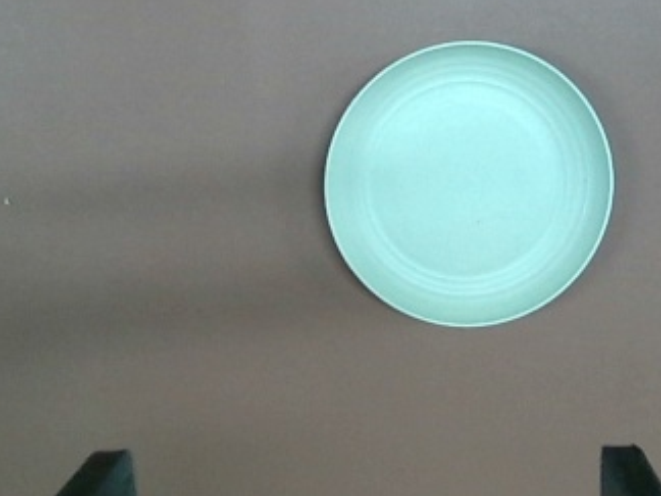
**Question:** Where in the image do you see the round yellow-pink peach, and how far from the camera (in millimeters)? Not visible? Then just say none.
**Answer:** none

**Question:** Locate the green plate and estimate the distance from the camera (millimeters). Not visible? Then just say none.
**Answer:** (470, 184), 616 millimeters

